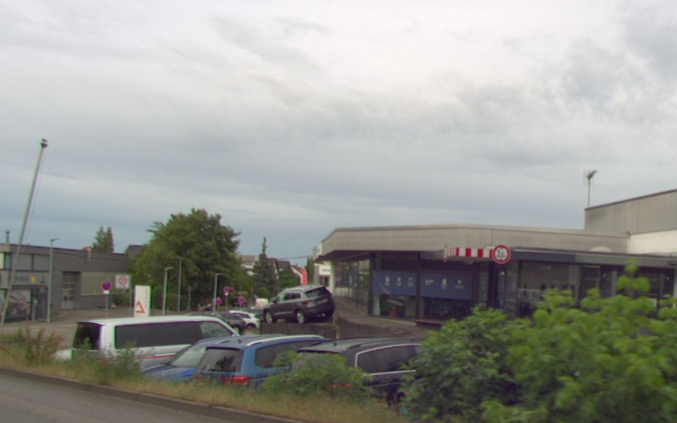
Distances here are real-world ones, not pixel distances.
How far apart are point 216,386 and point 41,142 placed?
18015 mm

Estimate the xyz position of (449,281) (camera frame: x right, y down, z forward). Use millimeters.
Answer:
(4744, 2878, 29507)

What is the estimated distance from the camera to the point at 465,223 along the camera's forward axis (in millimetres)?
26668

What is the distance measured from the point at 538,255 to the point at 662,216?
600 centimetres

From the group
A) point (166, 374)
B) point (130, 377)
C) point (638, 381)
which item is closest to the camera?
point (638, 381)

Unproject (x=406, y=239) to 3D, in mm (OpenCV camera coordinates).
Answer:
(2891, 1119, 29394)

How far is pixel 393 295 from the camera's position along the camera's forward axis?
33.3 metres

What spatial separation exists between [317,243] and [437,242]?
23.0 metres

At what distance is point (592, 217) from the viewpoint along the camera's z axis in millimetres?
30527

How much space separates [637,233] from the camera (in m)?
26.4

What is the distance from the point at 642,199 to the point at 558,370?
2200 cm

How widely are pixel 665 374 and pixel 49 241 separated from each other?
187ft

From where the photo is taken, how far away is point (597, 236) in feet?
88.6

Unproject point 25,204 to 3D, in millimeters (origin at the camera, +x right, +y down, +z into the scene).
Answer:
(-10366, -135, 25876)

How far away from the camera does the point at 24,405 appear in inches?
389

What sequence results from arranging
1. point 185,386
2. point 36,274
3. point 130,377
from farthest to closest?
point 36,274 > point 130,377 > point 185,386

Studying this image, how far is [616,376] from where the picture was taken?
18.4 feet

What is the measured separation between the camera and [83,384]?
1203cm

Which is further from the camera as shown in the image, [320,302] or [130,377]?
[320,302]

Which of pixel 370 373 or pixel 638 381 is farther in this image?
pixel 370 373

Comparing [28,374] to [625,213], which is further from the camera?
[625,213]

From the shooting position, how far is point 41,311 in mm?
66160

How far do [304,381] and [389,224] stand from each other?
21.4 m
